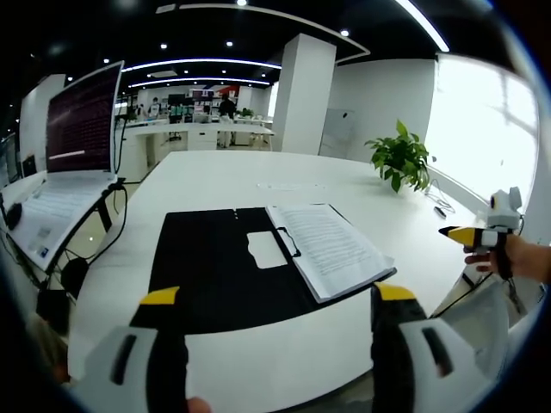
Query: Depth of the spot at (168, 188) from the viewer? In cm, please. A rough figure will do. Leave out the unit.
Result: 53
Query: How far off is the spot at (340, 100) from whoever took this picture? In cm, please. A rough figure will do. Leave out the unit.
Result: 321
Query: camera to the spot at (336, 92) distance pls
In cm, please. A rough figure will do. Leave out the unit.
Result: 329
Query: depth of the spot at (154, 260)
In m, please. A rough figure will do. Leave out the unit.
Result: 0.28
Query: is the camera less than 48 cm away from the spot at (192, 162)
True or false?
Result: false
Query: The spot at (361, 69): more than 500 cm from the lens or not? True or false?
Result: false
